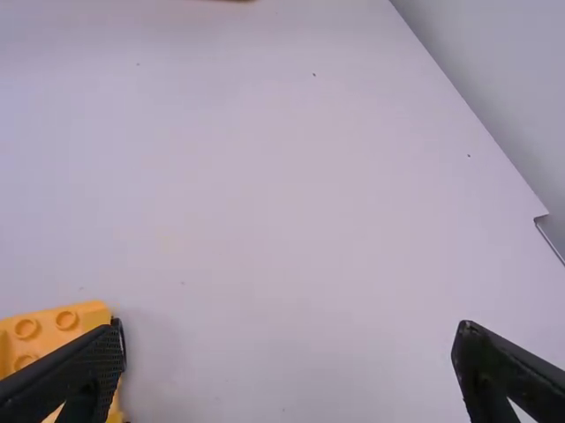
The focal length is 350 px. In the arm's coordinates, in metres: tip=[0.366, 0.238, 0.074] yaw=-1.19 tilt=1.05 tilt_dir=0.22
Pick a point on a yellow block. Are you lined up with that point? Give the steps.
Yellow block: at (30, 335)
Where the gripper would land if it went straight down: (232, 390)
Offset right in the picture: about -0.094 m
Offset up in the picture: about 0.016 m
Picture right, in the arm's axes = (cos(yaw), sin(yaw)) = (cos(-1.19), sin(-1.19)) = (0.372, -0.928)
Picture up, in the arm's axes = (-sin(yaw), cos(yaw)) = (0.928, 0.372)
Move = offset right * picture right + offset up * picture up = -0.094 * (0.372, -0.928) + 0.016 * (0.928, 0.372) = (-0.020, 0.093) m
Target = tip + move = (0.366, 0.238) + (-0.020, 0.093) = (0.346, 0.331) m
Length of the move = sqrt((-0.020)^2 + 0.093^2) = 0.095 m
Lined up (within 0.02 m)? 0.095 >= 0.02, so no
